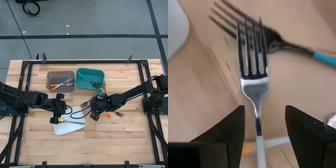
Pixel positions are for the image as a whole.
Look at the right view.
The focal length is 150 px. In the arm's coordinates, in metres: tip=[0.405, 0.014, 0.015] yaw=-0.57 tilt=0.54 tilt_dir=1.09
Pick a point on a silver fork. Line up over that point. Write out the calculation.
Silver fork: at (254, 84)
Going straight down, the gripper lands at: (266, 111)
Offset right in the image ≈ -0.010 m
Offset up in the image ≈ 0.022 m
Image right, in the arm's axes = (cos(yaw), sin(yaw)) = (cos(-0.57), sin(-0.57)) = (0.842, -0.540)
Image up, in the arm's axes = (-sin(yaw), cos(yaw)) = (0.540, 0.842)
Move = offset right × image right + offset up × image up = -0.010 × (0.842, -0.540) + 0.022 × (0.540, 0.842) = (0.003, 0.024) m
New position = tip + move = (0.405, 0.014) + (0.003, 0.024) = (0.408, 0.038) m
Distance to move = √(0.003² + 0.024²) = 0.024 m
Lined up to begin with (within 0.02 m)? 0.024 ≥ 0.02, so no
